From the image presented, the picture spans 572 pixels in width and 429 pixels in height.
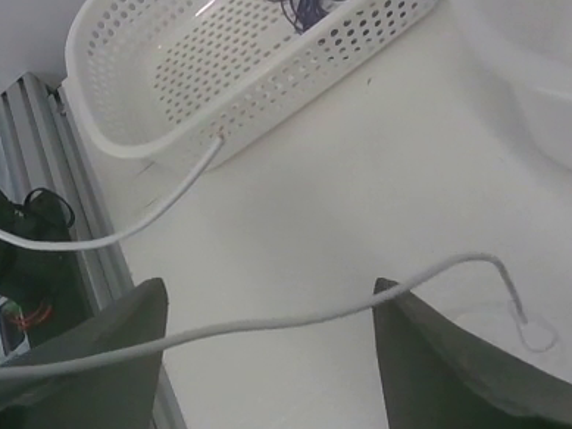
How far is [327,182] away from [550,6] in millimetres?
200

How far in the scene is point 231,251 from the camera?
1.568 ft

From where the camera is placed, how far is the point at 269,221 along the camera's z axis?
1.557ft

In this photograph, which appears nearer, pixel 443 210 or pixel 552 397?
pixel 552 397

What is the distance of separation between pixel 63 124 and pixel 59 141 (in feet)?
0.084

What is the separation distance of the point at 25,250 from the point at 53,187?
0.136m

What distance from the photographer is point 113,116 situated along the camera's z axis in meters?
0.538

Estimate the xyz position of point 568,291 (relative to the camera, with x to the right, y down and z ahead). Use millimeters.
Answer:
(175, 48, 358)

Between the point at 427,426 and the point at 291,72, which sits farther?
the point at 291,72

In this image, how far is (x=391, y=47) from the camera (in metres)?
0.494

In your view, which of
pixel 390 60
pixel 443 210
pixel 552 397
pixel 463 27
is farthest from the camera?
pixel 390 60

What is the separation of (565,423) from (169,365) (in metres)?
0.429

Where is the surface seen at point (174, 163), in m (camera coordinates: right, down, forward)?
(-0.096, -0.043, 0.490)

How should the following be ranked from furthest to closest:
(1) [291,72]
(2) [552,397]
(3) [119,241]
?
(3) [119,241] > (1) [291,72] > (2) [552,397]

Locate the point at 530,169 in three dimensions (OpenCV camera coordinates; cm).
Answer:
(16.8, -3.1, 40.0)

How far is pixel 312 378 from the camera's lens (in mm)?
404

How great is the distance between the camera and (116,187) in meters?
0.572

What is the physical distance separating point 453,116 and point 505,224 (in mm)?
98

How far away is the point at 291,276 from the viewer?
44.5 centimetres

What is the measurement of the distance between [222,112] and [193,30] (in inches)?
8.30

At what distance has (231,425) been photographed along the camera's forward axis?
1.363 feet

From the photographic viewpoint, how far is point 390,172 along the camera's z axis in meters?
0.445

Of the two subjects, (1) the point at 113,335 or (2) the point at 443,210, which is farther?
(2) the point at 443,210
